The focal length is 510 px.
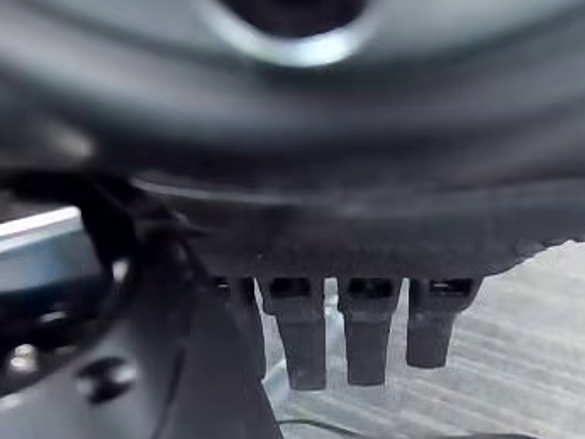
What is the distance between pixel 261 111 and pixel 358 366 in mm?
125

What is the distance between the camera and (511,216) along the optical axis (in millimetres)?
74

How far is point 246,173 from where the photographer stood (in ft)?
0.21

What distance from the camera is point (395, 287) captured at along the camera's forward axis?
0.407ft

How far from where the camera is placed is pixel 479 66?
0.190ft

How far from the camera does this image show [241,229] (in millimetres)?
77

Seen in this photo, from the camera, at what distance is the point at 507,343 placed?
578 millimetres

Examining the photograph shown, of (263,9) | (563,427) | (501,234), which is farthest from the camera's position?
(563,427)

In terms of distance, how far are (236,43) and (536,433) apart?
595 millimetres

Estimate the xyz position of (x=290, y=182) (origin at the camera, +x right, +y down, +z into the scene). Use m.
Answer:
(0.000, -0.004, 0.066)

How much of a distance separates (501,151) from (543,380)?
57.8 cm

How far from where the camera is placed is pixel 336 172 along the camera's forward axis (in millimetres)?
65

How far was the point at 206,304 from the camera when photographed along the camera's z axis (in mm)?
66

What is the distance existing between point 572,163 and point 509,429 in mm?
566

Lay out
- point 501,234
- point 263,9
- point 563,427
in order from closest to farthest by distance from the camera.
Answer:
point 263,9, point 501,234, point 563,427

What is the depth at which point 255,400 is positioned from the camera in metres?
0.07

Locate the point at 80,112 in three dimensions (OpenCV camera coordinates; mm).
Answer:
(-22, -11, 59)

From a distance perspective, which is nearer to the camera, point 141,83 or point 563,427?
point 141,83

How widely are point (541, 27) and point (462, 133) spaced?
0.01 meters

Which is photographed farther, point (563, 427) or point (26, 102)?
point (563, 427)

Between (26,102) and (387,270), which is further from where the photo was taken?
(387,270)

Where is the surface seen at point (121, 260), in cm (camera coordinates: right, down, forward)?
(-1.9, 0.5, 6.0)

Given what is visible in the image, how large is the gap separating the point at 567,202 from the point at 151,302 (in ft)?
0.19
